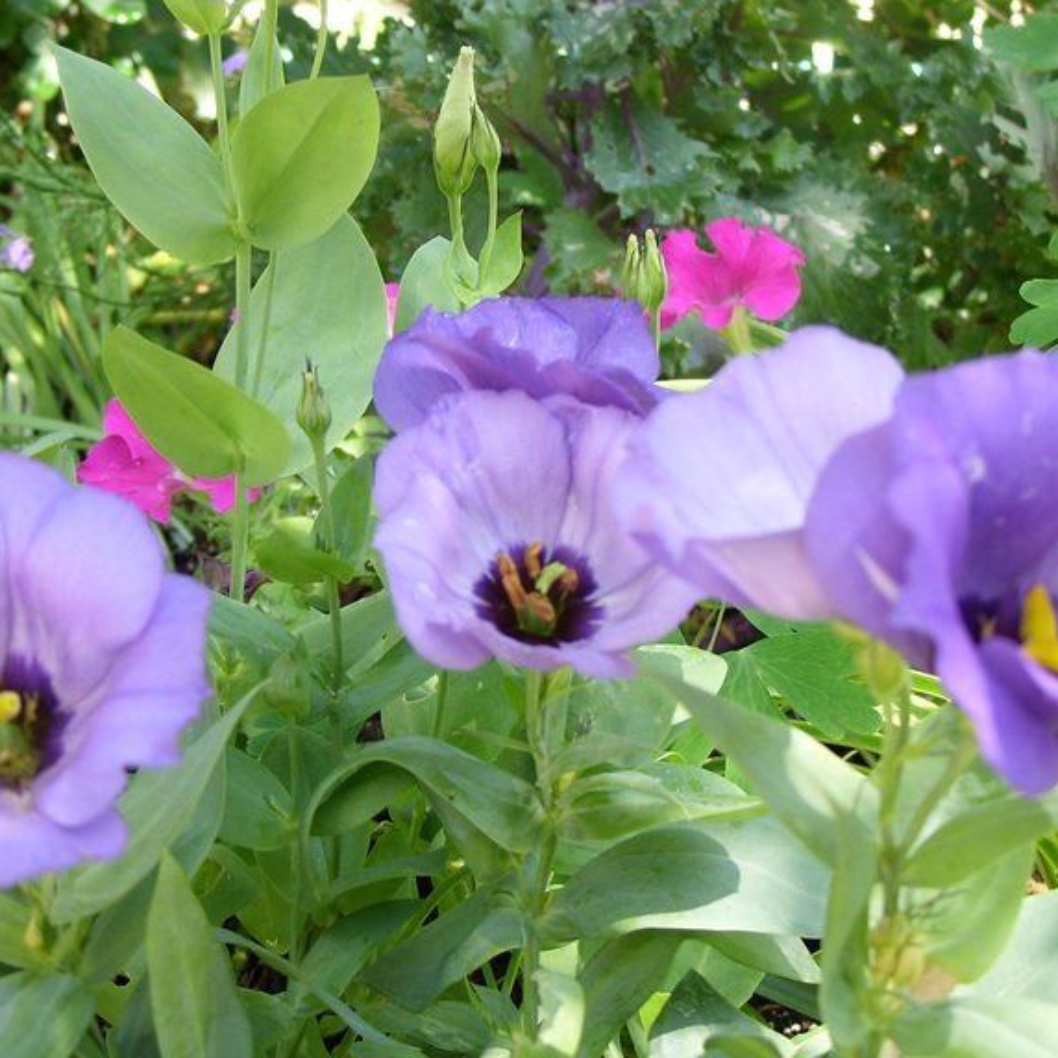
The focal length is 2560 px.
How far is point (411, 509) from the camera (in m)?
0.437
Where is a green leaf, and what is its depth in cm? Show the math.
Pixel: (694, 885)
Edges: (553, 899), (824, 873)
Size in the image = √((824 − 553)² + (899 − 873)²) = 272 px
True size ≈ 5.0 cm
Distance = focal length × true size ÷ size in the image = 2560 × 5.0 ÷ 272 = 47.1 cm
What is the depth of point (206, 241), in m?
0.522
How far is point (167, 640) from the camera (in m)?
0.408
